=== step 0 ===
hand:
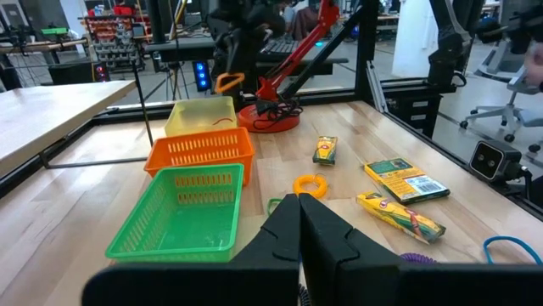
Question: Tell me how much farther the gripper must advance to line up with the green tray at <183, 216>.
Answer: 216 millimetres along the approach axis.

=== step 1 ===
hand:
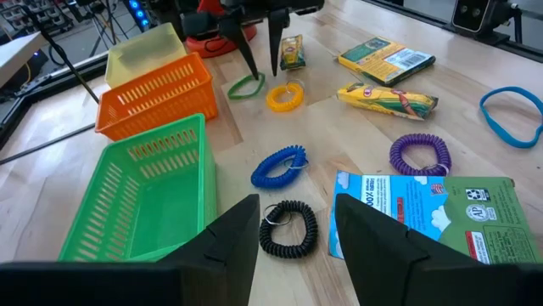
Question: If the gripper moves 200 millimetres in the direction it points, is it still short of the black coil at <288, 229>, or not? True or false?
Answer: false

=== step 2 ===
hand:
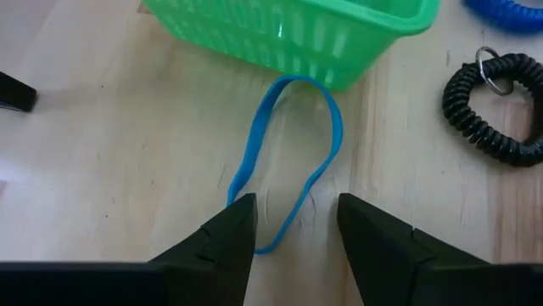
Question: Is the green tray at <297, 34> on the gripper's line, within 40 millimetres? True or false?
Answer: false

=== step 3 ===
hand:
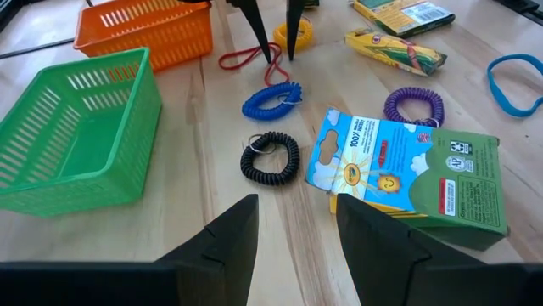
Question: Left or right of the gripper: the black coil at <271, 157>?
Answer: Going by the photo, left.

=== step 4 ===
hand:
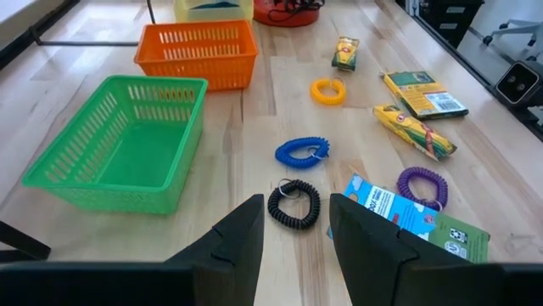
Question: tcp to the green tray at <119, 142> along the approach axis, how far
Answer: Roughly 195 millimetres ahead of the tips.

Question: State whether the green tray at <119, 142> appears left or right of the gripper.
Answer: Left, I think.

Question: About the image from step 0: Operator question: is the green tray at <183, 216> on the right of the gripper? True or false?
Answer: false

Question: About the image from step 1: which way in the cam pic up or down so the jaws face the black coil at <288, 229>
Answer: Go down to aim at the black coil at <288, 229>.

